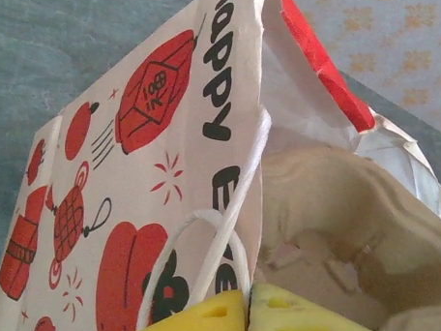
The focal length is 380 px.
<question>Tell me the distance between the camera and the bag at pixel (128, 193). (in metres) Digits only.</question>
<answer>0.148</answer>
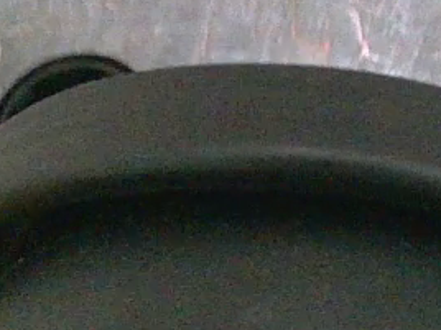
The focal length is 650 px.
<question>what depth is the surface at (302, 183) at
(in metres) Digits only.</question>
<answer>0.054</answer>
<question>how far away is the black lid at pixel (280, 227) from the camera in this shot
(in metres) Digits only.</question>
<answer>0.056</answer>
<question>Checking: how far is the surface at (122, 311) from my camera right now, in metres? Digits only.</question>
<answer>0.055</answer>
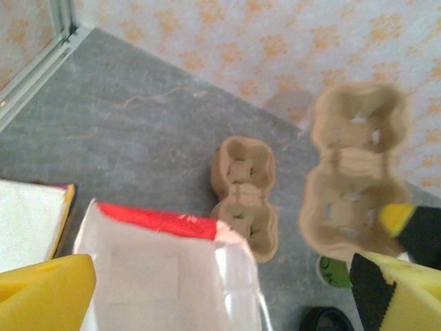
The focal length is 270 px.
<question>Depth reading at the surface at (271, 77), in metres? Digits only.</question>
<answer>0.600</answer>
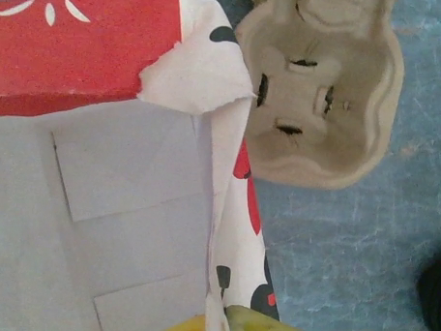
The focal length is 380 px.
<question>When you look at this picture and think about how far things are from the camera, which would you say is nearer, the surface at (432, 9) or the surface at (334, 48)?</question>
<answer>surface at (334, 48)</answer>
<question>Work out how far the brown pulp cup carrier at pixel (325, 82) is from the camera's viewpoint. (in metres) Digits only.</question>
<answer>0.262</answer>
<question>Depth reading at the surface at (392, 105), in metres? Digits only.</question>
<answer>0.227</answer>
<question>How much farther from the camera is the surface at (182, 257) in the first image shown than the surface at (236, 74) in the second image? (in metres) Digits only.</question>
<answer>0.046</answer>
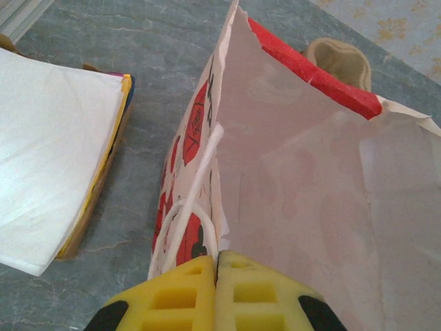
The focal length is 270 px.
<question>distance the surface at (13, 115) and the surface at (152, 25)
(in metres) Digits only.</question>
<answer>0.236</answer>
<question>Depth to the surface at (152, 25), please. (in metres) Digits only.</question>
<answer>0.414</answer>
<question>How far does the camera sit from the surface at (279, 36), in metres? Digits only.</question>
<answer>0.485</answer>
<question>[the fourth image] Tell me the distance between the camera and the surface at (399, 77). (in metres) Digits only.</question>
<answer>0.224</answer>
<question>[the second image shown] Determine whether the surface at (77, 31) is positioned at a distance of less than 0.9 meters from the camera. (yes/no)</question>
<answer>Yes.</answer>
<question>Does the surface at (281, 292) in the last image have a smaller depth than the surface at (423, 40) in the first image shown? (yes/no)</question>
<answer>Yes.</answer>
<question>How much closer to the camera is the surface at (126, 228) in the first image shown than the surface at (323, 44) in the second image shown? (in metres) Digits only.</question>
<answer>0.243</answer>
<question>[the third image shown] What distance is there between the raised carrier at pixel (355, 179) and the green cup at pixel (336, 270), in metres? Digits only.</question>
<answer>0.261</answer>
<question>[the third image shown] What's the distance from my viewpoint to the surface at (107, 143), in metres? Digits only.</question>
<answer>0.500</answer>
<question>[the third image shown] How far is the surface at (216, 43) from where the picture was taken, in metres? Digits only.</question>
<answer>0.565</answer>
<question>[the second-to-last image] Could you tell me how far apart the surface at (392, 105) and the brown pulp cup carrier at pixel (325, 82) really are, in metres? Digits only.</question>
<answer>0.051</answer>
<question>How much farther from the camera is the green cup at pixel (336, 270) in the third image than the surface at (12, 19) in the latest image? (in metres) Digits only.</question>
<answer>0.118</answer>
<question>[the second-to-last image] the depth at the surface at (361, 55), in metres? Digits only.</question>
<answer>0.235</answer>
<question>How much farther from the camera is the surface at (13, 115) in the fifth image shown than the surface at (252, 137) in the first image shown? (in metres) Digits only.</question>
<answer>0.190</answer>
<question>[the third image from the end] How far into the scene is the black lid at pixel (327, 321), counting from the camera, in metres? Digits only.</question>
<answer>0.472</answer>
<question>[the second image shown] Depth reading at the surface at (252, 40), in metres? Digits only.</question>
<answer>0.394</answer>
